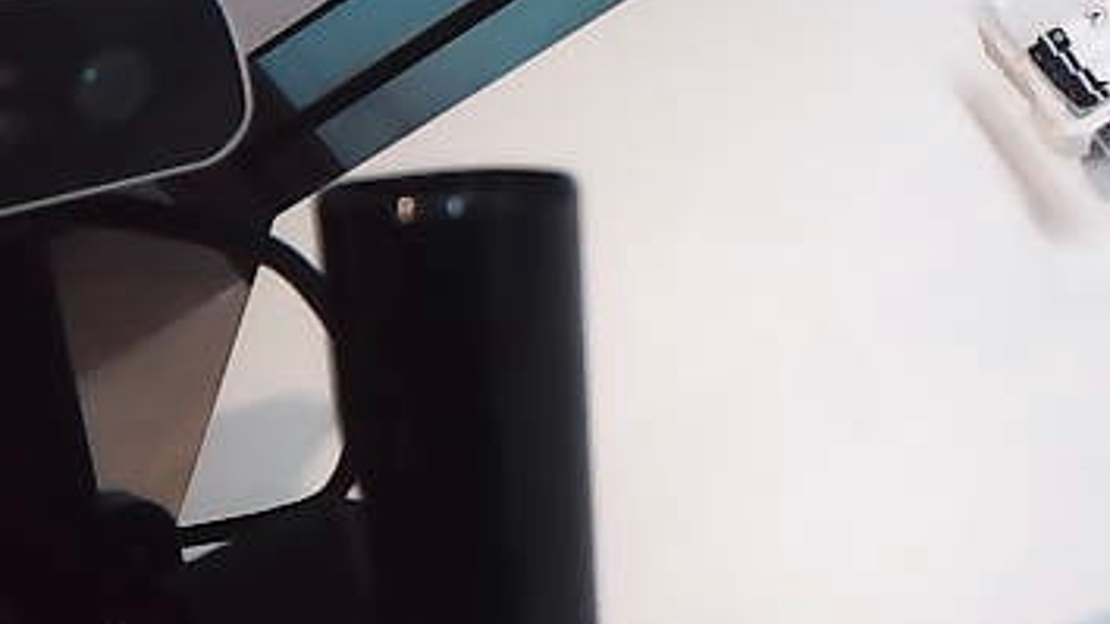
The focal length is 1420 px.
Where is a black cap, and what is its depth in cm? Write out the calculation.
Location: (456, 261)
Opposite edges: (347, 434), (585, 421)
Size in the image = sqrt((585 - 347)^2 + (434 - 421)^2) = 238 px
True size ≈ 1.4 cm
Distance from the camera = focal length * true size / size in the image = 1420 * 1.4 / 238 = 8.4 cm
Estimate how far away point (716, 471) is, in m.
0.410
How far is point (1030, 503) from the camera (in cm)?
33.4
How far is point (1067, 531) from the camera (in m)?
0.320
